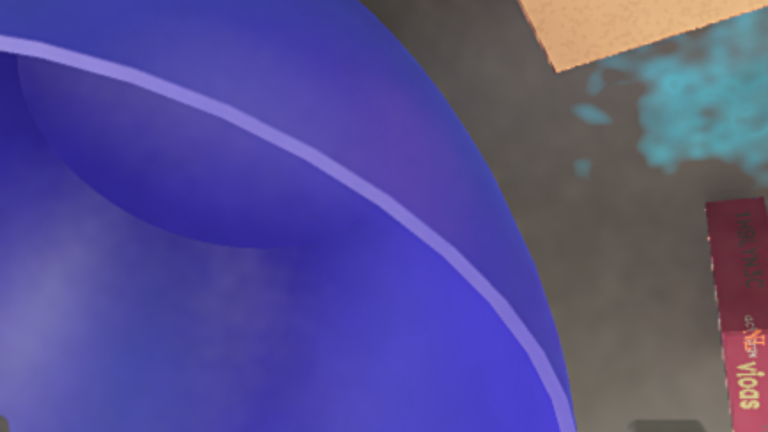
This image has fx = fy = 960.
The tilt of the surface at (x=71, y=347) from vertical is 26°.
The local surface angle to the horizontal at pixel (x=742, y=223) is 90°.
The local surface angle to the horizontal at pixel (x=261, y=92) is 82°.
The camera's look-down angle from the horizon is 43°.
